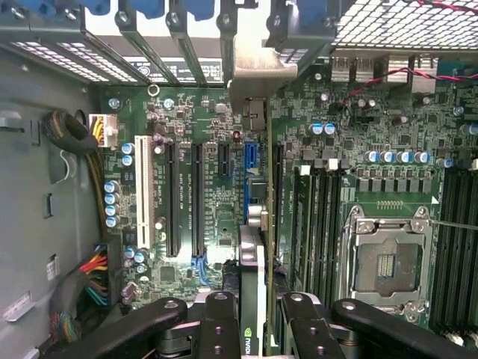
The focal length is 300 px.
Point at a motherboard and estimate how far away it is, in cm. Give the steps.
Pixel: (362, 166)
Edge pixels: (108, 185), (442, 205)
Apparent size = sqrt((442 - 108)^2 + (205 - 185)^2) = 335 px
Actual size: about 26.9 cm
Distance from the camera = focal length * actual size / apparent size = 300 * 26.9 / 335 = 24.1 cm
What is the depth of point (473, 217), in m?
0.240
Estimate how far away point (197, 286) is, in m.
0.243
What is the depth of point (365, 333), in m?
0.091
